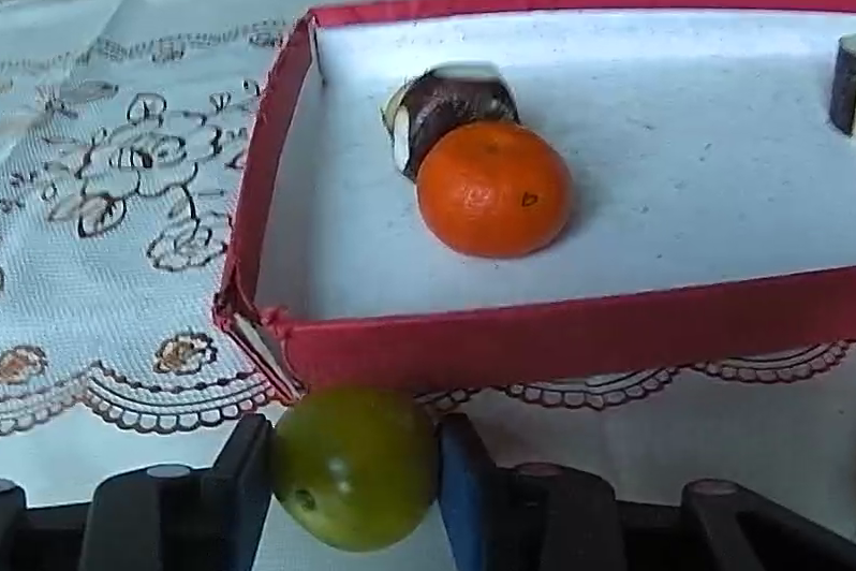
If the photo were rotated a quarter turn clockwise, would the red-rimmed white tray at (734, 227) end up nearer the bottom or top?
bottom
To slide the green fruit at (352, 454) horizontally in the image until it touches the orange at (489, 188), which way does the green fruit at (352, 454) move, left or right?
right
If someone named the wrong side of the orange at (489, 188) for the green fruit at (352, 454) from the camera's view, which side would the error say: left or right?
right
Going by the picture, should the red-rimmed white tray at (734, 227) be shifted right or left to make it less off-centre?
left
